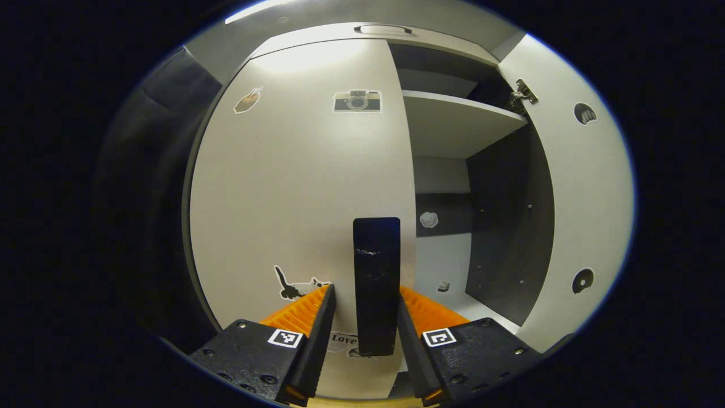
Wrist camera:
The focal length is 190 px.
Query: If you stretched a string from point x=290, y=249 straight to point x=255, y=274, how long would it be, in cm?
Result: 5.2 cm
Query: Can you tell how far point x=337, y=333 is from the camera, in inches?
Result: 5.4 in
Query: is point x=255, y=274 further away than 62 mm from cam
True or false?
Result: true
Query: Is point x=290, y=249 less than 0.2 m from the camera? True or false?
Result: true
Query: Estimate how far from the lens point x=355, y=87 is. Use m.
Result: 0.157 m
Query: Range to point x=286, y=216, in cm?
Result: 14.4 cm
